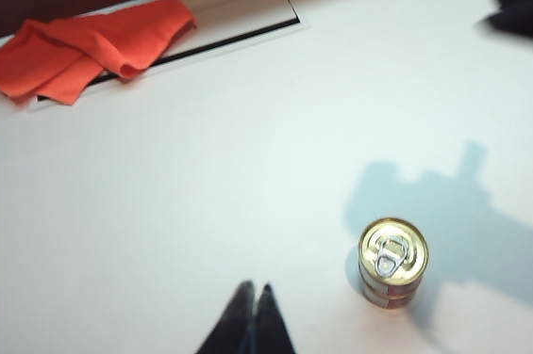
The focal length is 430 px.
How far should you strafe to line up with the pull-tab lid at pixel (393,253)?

Right by 0.082 m

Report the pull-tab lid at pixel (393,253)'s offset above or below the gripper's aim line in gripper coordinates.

Down by 0.170 m

